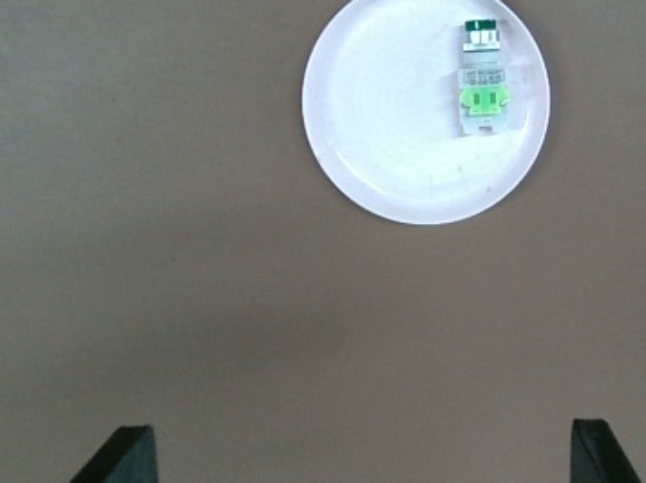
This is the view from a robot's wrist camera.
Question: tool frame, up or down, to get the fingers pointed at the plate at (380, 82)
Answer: up

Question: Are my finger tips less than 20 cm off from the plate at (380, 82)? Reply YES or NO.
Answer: NO

